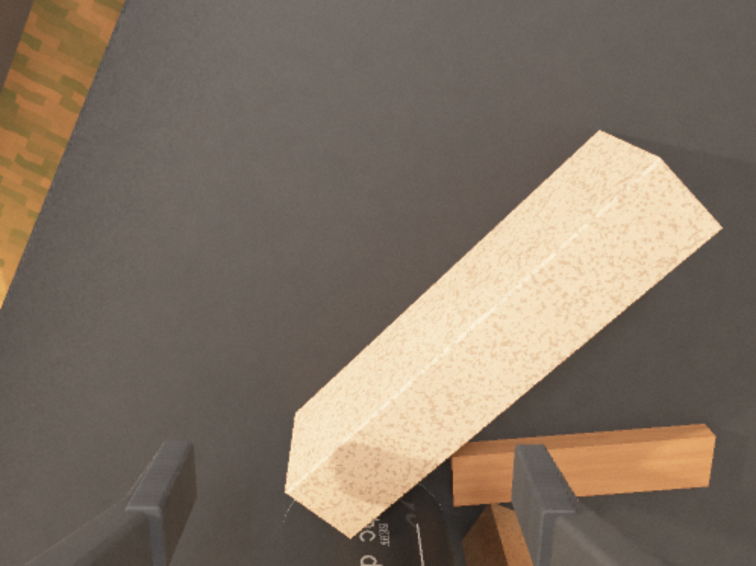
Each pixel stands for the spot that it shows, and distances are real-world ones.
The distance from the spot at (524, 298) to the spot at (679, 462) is 5.3 in.
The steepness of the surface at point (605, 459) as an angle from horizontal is 0°.
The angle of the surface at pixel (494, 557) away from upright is 0°.
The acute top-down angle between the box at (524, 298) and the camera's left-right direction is 46°.
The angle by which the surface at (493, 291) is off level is 90°.
